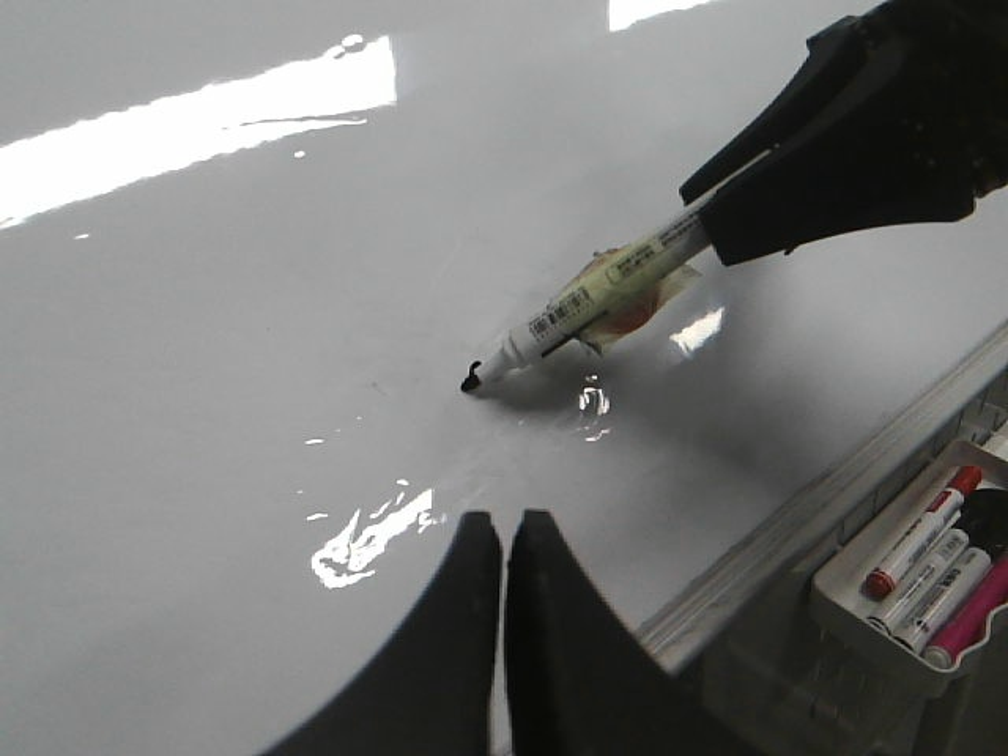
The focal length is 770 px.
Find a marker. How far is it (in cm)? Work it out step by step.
Position in the image: (621, 276)
Endpoints: (463, 391), (700, 221)
Apparent span = √((700 - 463)² + (391 - 221)²) = 292 px
Real span ≈ 10.2 cm
Distance from the camera = focal length × real span / apparent span = 770 × 10.2 / 292 = 26.9 cm
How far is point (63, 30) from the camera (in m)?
0.263
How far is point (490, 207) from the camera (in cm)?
31.3
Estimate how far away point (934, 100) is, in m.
0.214
